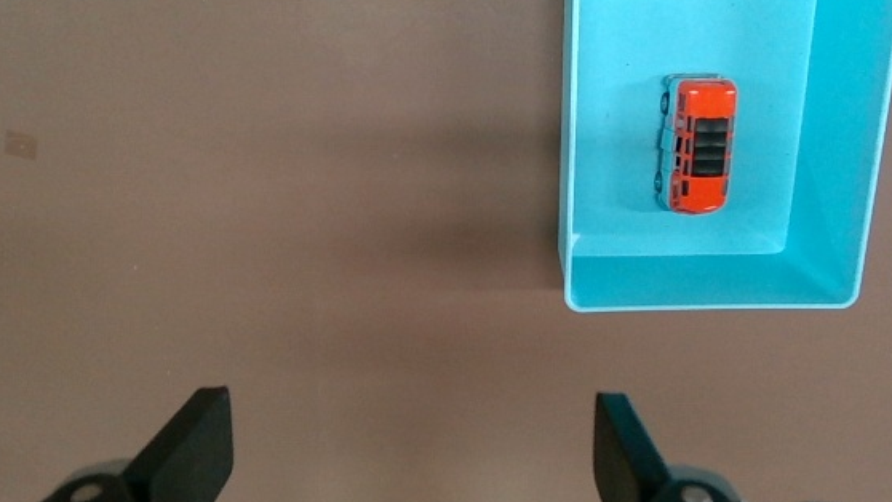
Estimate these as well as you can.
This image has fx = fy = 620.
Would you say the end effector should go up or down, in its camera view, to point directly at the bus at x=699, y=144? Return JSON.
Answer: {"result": "up"}
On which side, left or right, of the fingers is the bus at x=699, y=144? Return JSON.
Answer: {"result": "right"}
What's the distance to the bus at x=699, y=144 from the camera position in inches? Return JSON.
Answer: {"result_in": 20.3}
